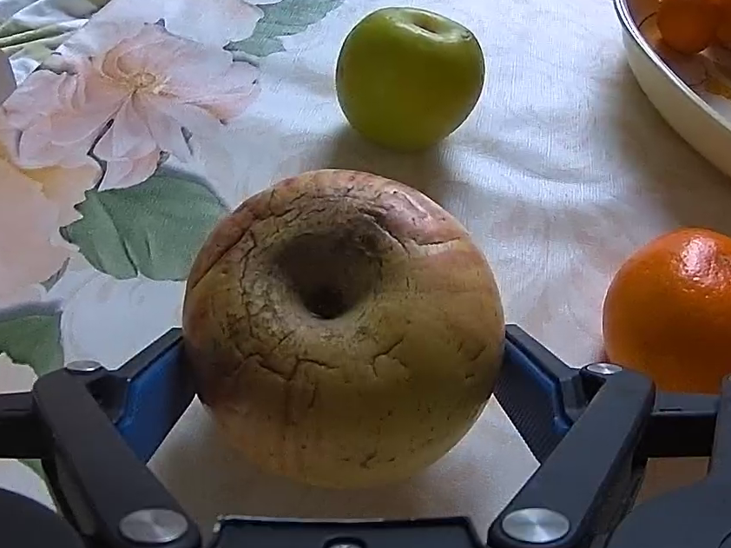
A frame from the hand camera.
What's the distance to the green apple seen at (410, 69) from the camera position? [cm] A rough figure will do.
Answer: 21 centimetres
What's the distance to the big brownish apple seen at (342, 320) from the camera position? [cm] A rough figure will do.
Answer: 12 centimetres
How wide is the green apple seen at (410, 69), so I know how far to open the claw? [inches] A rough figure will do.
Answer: 2 inches
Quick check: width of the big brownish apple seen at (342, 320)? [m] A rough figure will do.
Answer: 0.06 metres
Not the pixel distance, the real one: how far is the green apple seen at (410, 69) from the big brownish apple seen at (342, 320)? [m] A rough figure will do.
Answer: 0.11 metres
